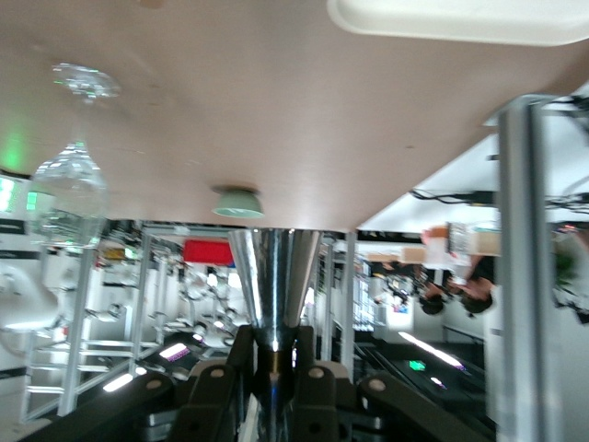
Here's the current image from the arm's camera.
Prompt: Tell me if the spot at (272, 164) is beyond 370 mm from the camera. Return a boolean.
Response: True

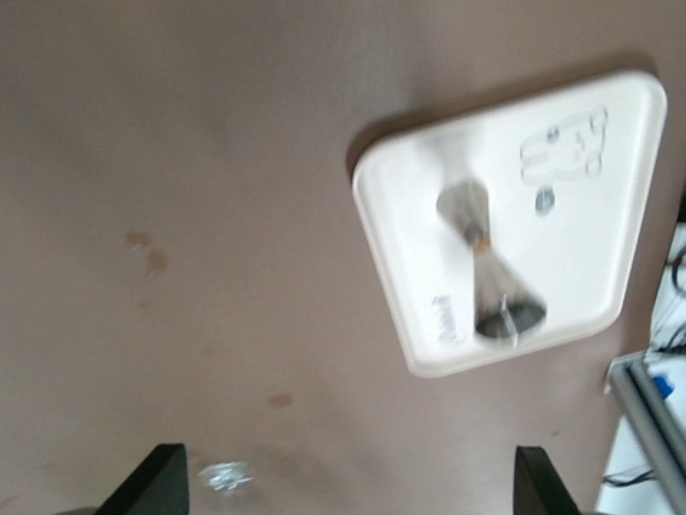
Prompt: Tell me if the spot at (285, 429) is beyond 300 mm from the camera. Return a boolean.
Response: True

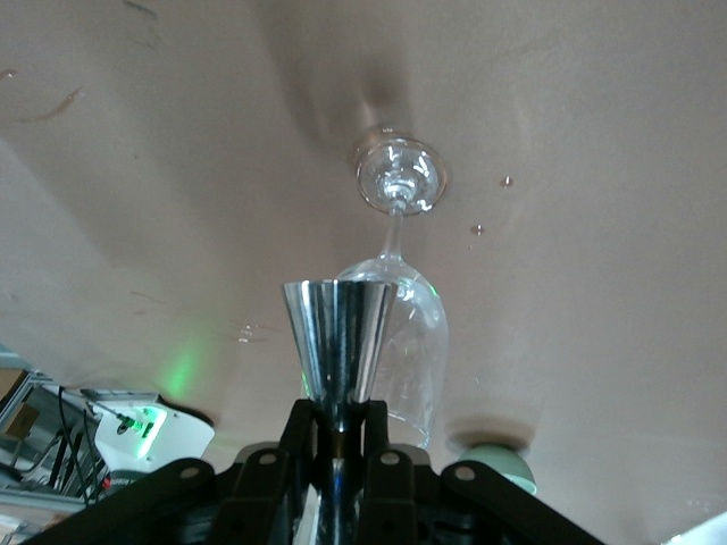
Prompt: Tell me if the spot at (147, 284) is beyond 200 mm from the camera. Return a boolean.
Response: True

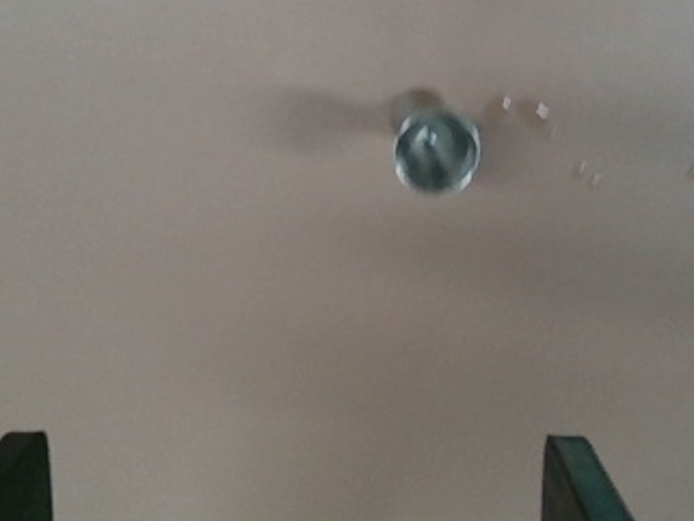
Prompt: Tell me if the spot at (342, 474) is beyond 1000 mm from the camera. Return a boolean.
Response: False

